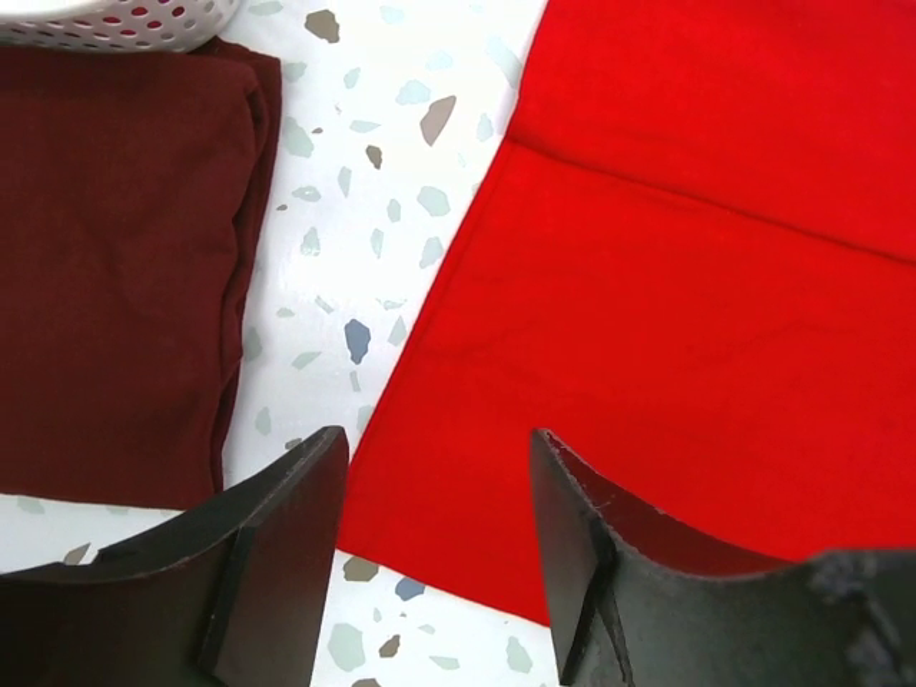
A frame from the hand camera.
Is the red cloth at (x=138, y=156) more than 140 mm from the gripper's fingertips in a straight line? yep
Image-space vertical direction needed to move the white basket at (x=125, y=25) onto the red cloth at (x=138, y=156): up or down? down
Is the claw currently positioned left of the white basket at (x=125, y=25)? nope
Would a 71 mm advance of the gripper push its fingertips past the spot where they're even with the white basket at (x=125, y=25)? nope
